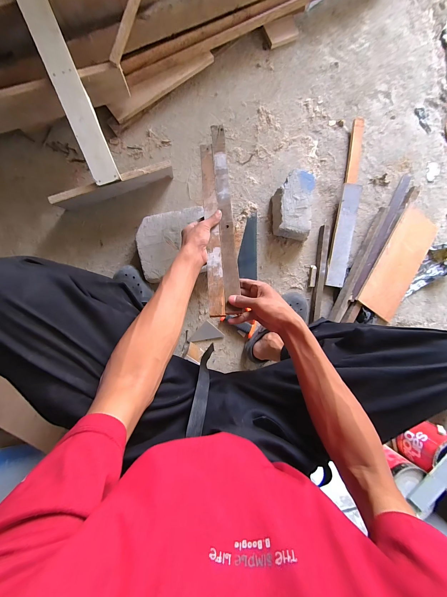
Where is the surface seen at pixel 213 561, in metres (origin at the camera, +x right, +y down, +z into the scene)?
(-0.009, 0.227, 0.192)

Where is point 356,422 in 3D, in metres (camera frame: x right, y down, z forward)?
(0.197, 0.184, 0.329)

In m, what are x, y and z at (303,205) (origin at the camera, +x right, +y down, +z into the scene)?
(0.259, -0.303, 0.721)

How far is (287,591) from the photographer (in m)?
0.172

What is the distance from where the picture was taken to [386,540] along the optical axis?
0.758ft

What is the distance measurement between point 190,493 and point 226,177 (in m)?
0.576

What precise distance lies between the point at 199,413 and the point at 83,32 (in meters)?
1.057

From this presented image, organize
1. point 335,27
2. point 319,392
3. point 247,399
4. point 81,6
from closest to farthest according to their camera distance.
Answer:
point 319,392 → point 247,399 → point 81,6 → point 335,27

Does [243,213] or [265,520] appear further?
[243,213]

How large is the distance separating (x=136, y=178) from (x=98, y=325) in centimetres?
53.3

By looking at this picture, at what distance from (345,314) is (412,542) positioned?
2.113 ft

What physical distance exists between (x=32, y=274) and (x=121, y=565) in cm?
28.7

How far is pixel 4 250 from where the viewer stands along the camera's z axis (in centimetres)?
70.7

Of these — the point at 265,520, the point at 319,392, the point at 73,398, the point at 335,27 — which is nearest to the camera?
the point at 265,520

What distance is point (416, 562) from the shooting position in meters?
0.208

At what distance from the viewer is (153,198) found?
0.762 m

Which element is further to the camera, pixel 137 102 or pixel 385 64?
pixel 385 64

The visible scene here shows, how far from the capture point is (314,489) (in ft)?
0.894

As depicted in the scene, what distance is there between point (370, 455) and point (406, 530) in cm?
8.6

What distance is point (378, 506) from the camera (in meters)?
0.264

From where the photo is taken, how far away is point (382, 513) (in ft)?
0.823

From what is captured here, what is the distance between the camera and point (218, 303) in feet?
1.405

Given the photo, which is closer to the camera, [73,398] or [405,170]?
[73,398]
